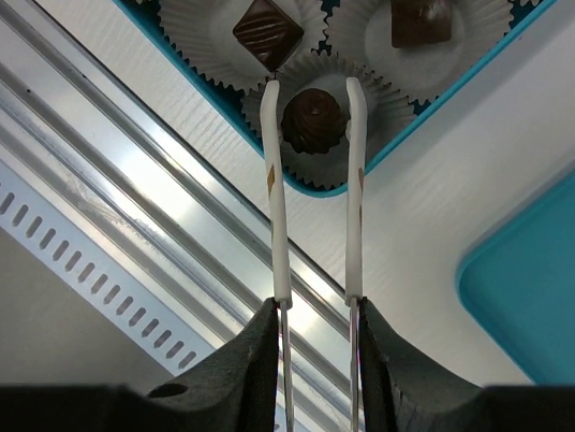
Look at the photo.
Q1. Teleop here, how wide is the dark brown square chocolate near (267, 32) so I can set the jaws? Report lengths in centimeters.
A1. 2.9

